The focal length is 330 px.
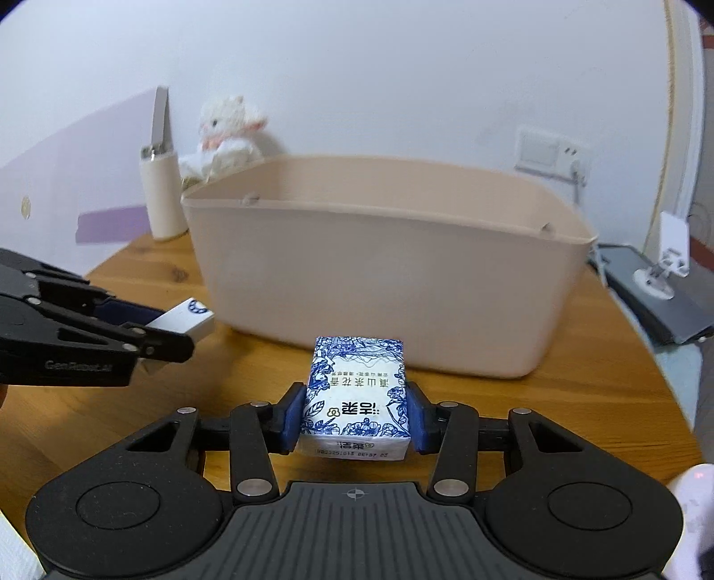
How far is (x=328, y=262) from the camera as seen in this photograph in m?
0.189

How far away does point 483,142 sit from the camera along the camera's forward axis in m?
0.558

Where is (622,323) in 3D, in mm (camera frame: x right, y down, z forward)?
(301, 12, 287)

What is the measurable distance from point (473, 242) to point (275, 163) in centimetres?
26.6

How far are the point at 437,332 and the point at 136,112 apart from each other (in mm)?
833

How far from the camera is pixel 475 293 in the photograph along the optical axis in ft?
0.586

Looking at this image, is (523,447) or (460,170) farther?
(460,170)

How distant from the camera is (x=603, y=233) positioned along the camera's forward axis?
59.3 centimetres

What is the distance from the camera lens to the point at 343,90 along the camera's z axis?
21.54 inches

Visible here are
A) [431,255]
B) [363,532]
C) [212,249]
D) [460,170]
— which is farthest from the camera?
[460,170]

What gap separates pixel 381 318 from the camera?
8.09 inches

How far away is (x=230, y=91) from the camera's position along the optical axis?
568 millimetres

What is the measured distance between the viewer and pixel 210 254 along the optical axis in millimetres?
214

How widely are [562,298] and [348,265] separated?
0.130m

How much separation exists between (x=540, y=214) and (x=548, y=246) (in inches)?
6.06

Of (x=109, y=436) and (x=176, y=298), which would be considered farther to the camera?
(x=176, y=298)

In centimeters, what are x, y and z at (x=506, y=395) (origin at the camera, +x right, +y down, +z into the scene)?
(10.8, 5.9, 21.7)

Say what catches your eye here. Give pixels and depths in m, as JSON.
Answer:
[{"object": "bin", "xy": [379, 286], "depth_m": 0.191}, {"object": "blue-and-white floral tissue pack", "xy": [355, 397], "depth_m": 0.128}, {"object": "white box", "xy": [188, 319], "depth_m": 0.203}]
